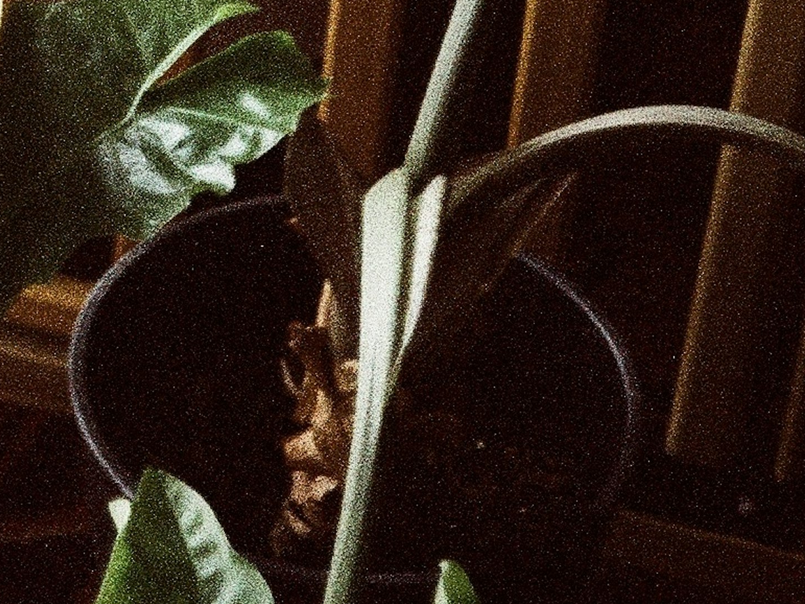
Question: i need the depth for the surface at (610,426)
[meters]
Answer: 1.749 meters

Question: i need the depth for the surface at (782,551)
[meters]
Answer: 1.903 meters

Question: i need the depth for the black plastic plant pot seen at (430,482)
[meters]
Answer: 1.718 meters

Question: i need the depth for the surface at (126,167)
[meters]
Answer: 1.646 meters

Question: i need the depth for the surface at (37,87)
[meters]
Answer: 1.687 meters

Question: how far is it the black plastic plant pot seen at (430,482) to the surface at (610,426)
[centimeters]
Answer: 7.5 centimeters

